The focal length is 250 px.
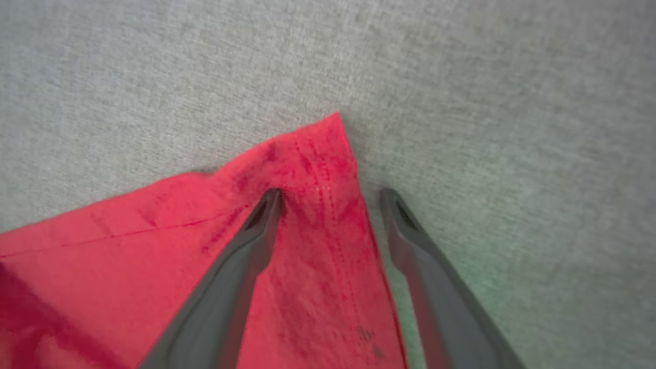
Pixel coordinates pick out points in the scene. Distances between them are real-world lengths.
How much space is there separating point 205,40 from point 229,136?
0.109 feet

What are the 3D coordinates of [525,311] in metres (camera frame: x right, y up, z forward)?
(0.070, -0.046, 0.085)

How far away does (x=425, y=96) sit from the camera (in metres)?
0.08

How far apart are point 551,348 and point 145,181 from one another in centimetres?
16.7

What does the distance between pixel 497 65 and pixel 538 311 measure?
0.09 m

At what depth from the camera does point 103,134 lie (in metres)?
0.10

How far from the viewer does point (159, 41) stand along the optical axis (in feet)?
0.28

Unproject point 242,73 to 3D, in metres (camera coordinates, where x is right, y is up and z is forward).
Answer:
(-0.028, 0.037, 0.084)

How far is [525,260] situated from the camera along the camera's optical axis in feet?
0.27

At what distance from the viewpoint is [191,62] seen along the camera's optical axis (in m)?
0.09

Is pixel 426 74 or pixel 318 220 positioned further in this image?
pixel 318 220

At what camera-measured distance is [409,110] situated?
0.259 ft

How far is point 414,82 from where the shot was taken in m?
0.08

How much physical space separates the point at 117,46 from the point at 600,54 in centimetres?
16.0

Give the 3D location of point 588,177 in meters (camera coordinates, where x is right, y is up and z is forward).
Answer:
(0.082, 0.001, 0.075)

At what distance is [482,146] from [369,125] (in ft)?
0.12

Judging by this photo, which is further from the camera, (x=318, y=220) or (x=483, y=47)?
(x=318, y=220)

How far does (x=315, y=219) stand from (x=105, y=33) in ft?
0.35

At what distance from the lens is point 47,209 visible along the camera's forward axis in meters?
0.11

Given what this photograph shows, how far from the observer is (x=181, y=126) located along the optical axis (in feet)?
0.30
